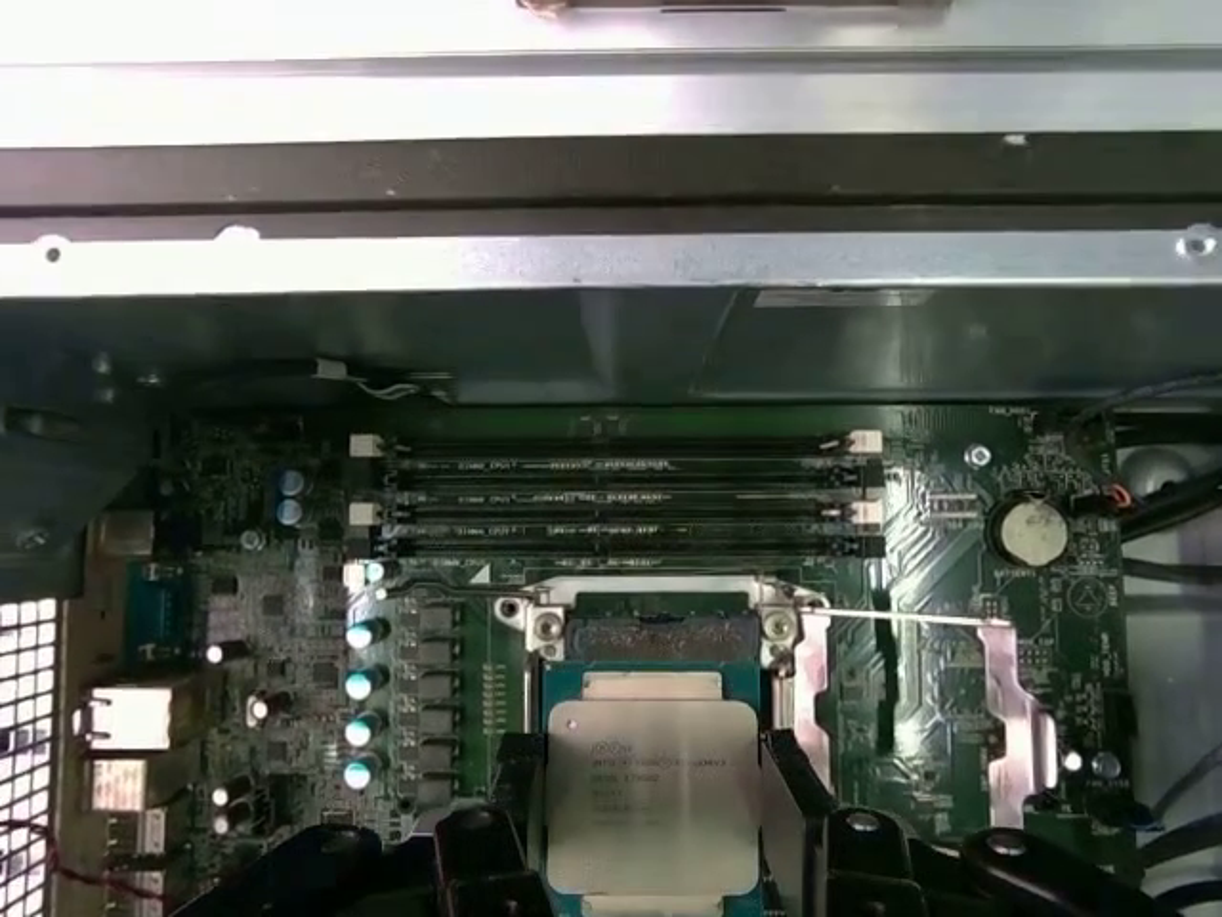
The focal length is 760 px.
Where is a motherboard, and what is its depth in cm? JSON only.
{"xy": [392, 587], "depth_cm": 23.7}
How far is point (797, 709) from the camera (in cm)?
22.3
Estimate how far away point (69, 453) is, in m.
0.171
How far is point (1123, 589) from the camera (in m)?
0.233
